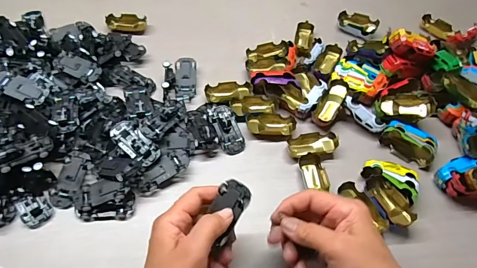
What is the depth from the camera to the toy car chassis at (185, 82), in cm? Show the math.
Opposite edges: (185, 57), (185, 102)
Physical size parallel to the image plane ≈ 6.4 cm
Size in the image = 102 - 57 = 45 px
Focal length ≈ 350 px
Distance from the camera = focal length × physical size / size in the image = 350 × 6.4 / 45 = 49.8 cm
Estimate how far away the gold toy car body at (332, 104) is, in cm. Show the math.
Opposite edges: (346, 83), (318, 127)
Physical size parallel to the image plane ≈ 7.1 cm
Size in the image = √((346 - 318)² + (127 - 83)²) = 52 px
Distance from the camera = focal length × physical size / size in the image = 350 × 7.1 / 52 = 47.8 cm
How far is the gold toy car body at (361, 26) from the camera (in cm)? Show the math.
Opposite edges: (337, 18), (377, 28)
Physical size parallel to the image plane ≈ 6.9 cm
Size in the image = √((377 - 337)² + (28 - 18)²) = 41 px
Distance from the camera = focal length × physical size / size in the image = 350 × 6.9 / 41 = 58.9 cm
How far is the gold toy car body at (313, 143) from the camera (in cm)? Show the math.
Opposite edges: (287, 146), (338, 144)
Physical size parallel to the image plane ≈ 6.6 cm
Size in the image = √((338 - 287)² + (146 - 144)²) = 51 px
Distance from the camera = focal length × physical size / size in the image = 350 × 6.6 / 51 = 45.3 cm
